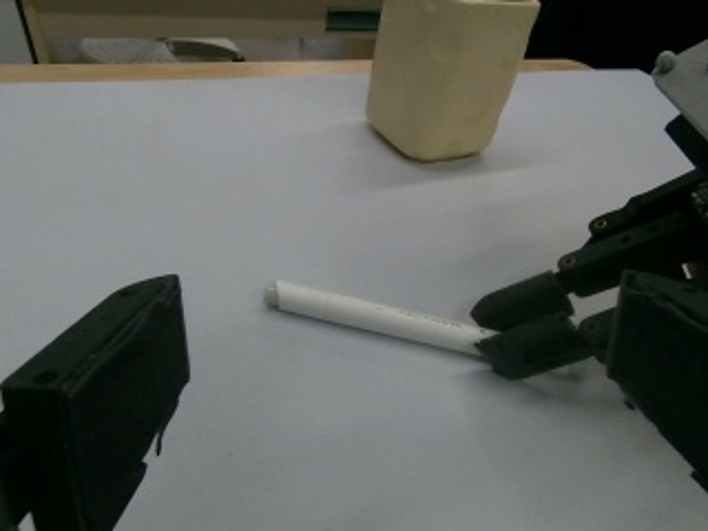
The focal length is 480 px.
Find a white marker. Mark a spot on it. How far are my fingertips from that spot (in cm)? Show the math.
Where the fingertips would meet: at (386, 297), depth ≈ 11.4 cm
White marker: at (337, 308), depth ≈ 21.7 cm
Forward = object depth - fingertip depth = 21.7 - 11.4 = 10.3 cm
Right of the fingertips ≈ -1.3 cm
Down from the fingertips ≈ 1.2 cm
Distance = sqrt(forward^2 + right^2 + down^2) = sqrt(10.3^2 + (-1.3)^2 + 1.2^2) = 10.5 cm
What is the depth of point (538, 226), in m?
0.309
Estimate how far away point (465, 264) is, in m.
0.268
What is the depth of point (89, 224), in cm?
25.0
